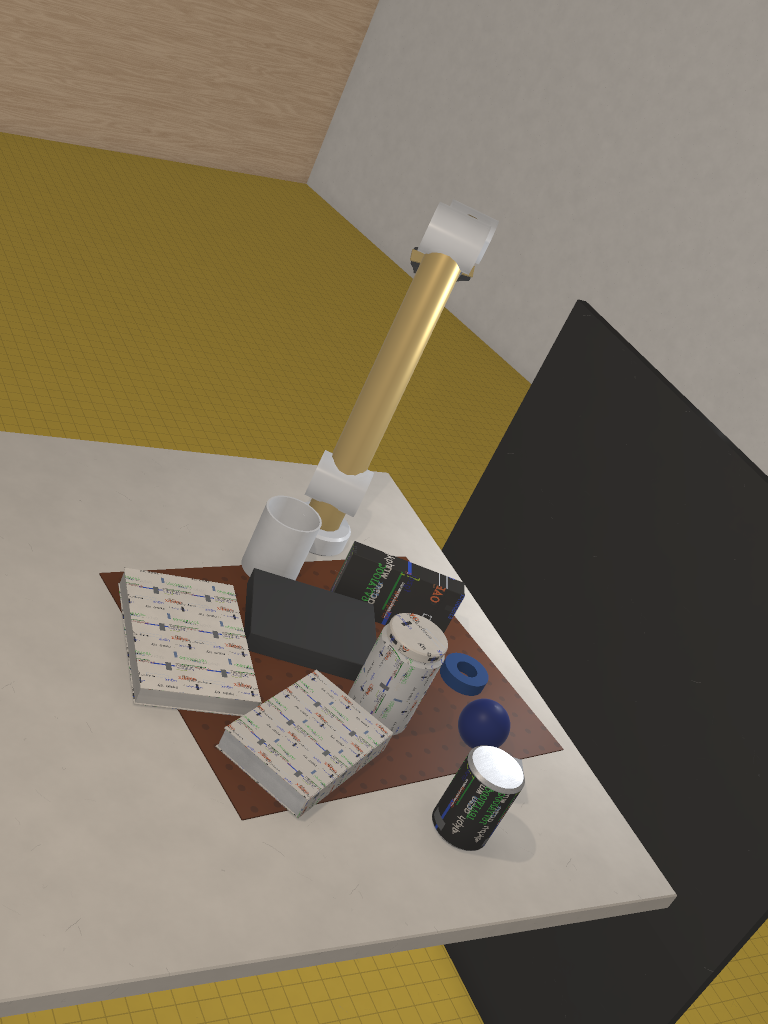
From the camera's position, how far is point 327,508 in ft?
5.901

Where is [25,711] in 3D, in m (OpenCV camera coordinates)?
(-0.396, 0.220, 1.329)

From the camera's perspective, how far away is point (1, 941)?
43.01 inches

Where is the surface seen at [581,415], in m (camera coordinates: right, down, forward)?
(0.335, -0.164, 2.043)

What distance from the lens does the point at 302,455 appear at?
3.552m

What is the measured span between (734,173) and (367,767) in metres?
3.232

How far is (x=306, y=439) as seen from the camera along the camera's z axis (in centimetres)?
364.3

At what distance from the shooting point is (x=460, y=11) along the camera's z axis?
4.948m

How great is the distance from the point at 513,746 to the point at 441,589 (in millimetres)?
240

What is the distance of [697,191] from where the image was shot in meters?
4.199

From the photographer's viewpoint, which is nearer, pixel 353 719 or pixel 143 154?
pixel 353 719

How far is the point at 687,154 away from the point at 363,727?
3311 mm

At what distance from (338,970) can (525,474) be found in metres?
0.932

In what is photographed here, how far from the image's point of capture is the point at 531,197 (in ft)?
15.530

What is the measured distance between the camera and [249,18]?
4.973m

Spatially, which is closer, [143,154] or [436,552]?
[436,552]
